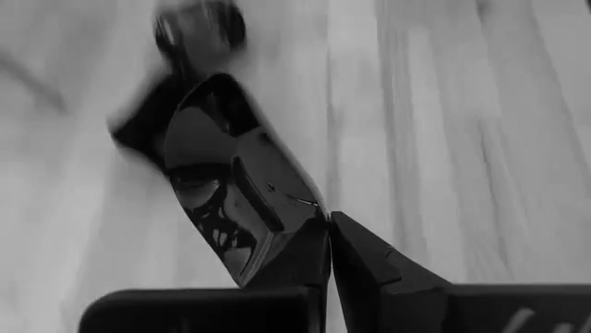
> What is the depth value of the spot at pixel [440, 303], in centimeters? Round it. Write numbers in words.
Four centimetres
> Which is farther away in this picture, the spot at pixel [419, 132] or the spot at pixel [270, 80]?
The spot at pixel [270, 80]
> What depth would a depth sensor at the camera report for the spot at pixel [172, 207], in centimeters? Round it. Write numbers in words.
Twenty-four centimetres
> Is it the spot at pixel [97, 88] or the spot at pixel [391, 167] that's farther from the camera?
The spot at pixel [97, 88]
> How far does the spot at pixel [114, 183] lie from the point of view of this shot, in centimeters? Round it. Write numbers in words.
Twenty-five centimetres
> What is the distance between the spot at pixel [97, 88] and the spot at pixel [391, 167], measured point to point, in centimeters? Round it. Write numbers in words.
Twenty-nine centimetres
